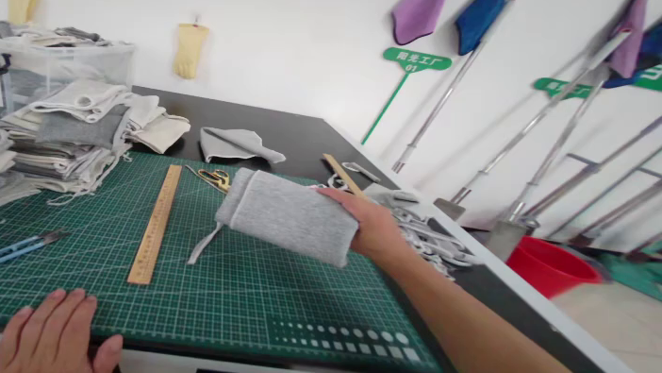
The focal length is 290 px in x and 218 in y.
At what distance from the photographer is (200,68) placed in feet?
3.783

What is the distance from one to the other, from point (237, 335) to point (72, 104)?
1.514ft

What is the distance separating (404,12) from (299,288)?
1410mm

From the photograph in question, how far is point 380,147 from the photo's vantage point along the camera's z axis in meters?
1.736

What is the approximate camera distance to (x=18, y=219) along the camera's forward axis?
12.47 inches

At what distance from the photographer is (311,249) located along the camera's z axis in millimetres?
375

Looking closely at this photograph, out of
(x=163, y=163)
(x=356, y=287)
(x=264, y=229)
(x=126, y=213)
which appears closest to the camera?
(x=264, y=229)

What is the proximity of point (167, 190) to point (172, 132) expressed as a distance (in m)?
0.272

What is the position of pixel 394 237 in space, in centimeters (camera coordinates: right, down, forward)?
(6.1, 7.0, 39.7)

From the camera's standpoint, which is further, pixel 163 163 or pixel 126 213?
pixel 163 163

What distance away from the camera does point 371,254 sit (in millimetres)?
404

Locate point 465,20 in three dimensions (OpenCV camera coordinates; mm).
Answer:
(554, -915, 1320)

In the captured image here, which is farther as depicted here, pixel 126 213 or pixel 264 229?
pixel 126 213

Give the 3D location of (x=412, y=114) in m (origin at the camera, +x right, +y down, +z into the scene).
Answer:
(0.398, -0.491, 1.665)

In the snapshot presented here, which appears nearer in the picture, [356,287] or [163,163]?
[356,287]

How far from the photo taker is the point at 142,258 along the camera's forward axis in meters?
0.363

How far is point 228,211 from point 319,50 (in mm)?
1323

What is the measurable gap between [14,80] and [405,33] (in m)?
1.446

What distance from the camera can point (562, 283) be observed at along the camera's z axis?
2291 mm

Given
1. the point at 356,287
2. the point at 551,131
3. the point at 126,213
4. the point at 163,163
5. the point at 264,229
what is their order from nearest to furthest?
1. the point at 264,229
2. the point at 126,213
3. the point at 356,287
4. the point at 163,163
5. the point at 551,131

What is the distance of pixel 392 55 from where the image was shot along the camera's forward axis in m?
1.395

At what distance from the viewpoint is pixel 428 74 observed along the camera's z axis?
153.6 centimetres

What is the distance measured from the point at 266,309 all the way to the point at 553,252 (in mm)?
2080
